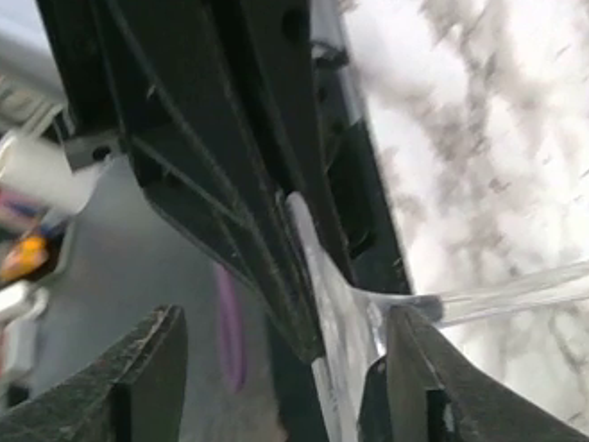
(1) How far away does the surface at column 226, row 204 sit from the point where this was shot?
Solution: Approximately 0.200 m.
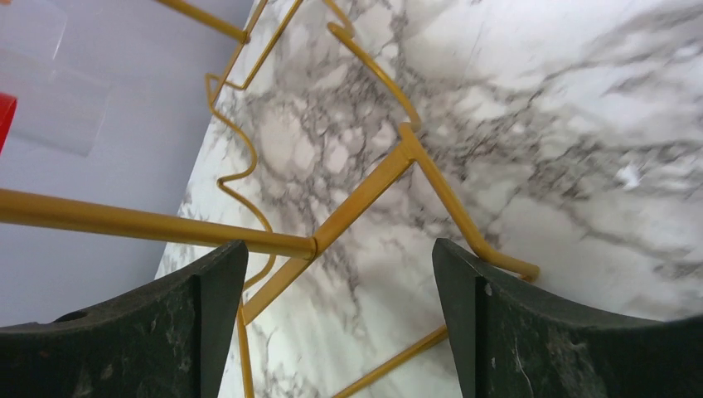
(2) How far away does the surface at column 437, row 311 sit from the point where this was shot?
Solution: Approximately 0.175 m.
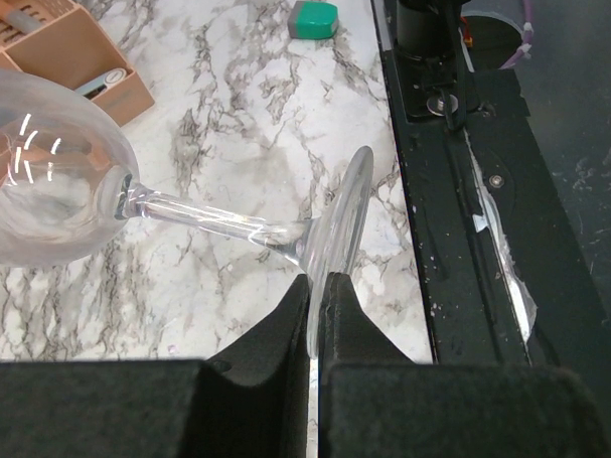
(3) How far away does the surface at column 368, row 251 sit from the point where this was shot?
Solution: Approximately 0.353 m.
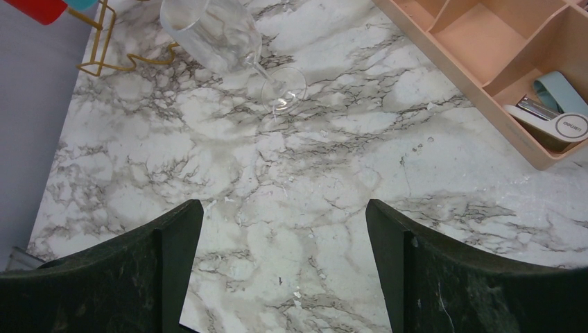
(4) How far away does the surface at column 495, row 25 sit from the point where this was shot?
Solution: Approximately 0.284 m.
